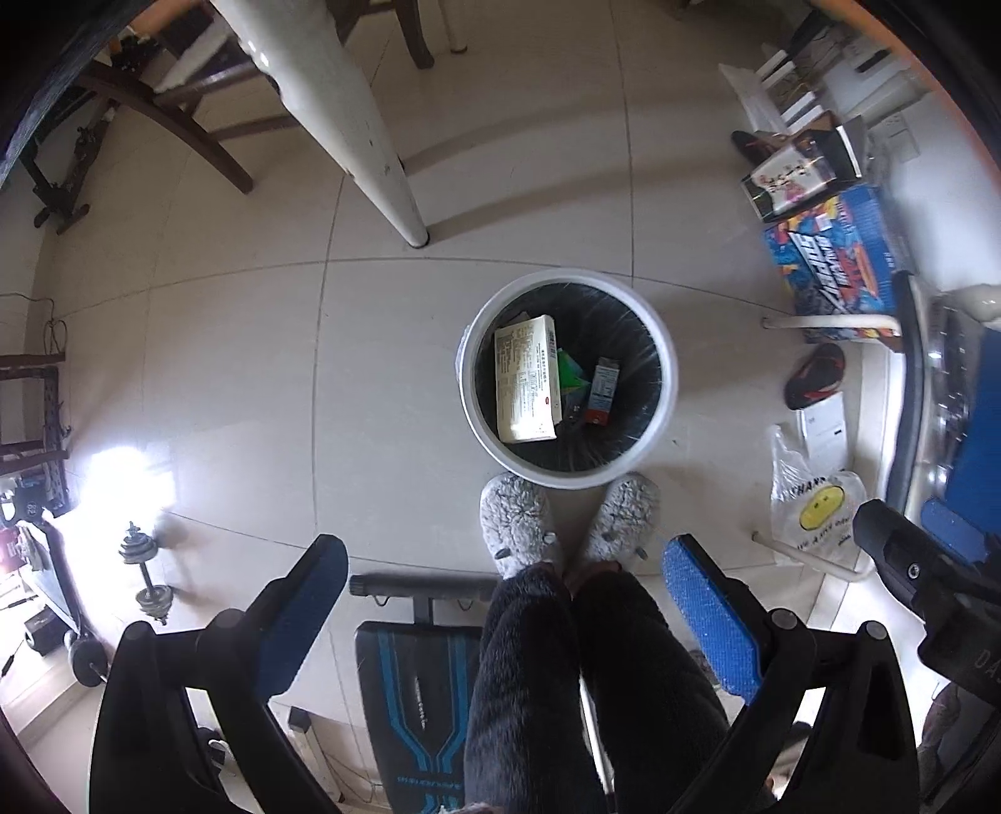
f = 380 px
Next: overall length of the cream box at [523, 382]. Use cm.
14.3 cm
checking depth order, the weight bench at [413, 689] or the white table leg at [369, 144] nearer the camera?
The white table leg
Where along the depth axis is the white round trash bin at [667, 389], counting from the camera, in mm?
415 mm
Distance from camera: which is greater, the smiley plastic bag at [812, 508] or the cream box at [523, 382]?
The smiley plastic bag
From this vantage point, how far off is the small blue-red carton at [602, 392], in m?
0.514 m
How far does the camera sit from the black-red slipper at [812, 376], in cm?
65.8 cm
